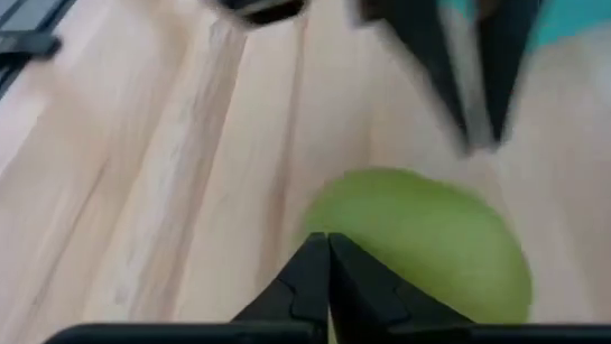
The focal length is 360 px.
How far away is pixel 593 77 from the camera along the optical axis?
0.233 metres

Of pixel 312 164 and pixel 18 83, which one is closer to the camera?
pixel 312 164

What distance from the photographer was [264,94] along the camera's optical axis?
24.7 centimetres

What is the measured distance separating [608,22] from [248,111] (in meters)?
0.253

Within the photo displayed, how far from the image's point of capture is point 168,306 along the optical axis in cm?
16.7

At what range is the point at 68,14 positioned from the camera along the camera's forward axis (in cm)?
32.9

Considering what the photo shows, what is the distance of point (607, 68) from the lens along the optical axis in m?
0.237

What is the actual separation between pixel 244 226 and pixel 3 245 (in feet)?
0.448

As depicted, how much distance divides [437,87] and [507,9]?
34mm

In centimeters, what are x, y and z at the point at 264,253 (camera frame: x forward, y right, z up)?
(18.0, -2.1, -4.1)

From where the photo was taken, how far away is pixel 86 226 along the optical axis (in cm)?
19.5

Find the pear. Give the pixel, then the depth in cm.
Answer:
[417,251], 11.2 cm

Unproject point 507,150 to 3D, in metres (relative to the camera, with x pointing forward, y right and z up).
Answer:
(0.206, 0.112, 0.012)

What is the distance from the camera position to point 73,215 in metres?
0.200

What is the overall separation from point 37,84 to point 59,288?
0.180 m

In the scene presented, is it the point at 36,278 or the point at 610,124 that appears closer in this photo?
the point at 36,278

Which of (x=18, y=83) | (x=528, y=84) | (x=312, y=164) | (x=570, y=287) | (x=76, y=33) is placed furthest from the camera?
(x=76, y=33)

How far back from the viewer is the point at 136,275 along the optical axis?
0.581 feet
